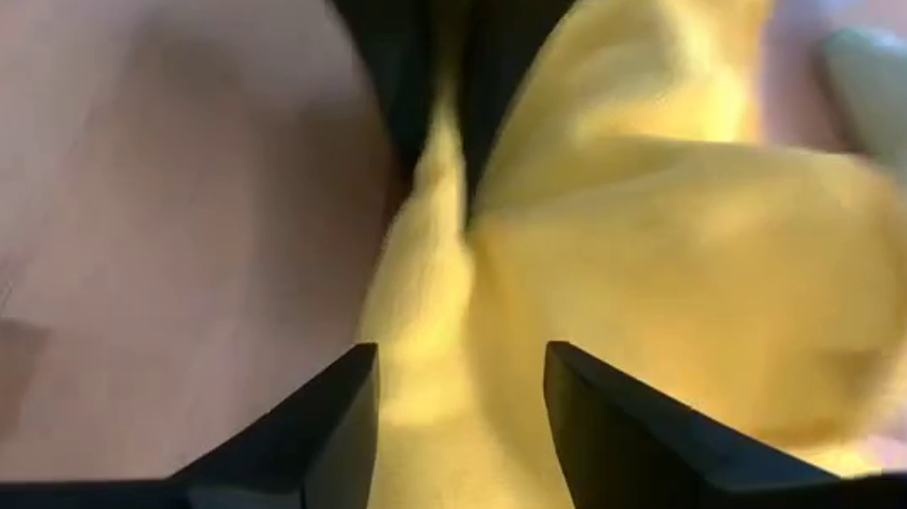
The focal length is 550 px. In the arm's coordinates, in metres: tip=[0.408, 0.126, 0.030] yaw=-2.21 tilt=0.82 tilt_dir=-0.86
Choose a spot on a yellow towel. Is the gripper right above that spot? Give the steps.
Yellow towel: pixel (680, 246)
Going straight down, the gripper lands at: (426, 398)
Gap right in the picture ≈ 0.067 m
Gap up in the picture ≈ 0.041 m
Picture right, in the arm's axes = (cos(yaw), sin(yaw)) = (cos(-2.21), sin(-2.21)) = (-0.597, -0.803)
Picture up, in the arm's axes = (-sin(yaw), cos(yaw)) = (0.803, -0.597)
Move = gap right × picture right + gap up × picture up = 0.067 × (-0.597, -0.803) + 0.041 × (0.803, -0.597) = (-0.007, -0.078) m
Goal = tip + move = (0.408, 0.126) + (-0.007, -0.078) = (0.401, 0.048) m
Distance to move = √((-0.007)² + (-0.078)²) = 0.078 m
Lined up (within 0.02 m)? 0.078 ≥ 0.02, so no
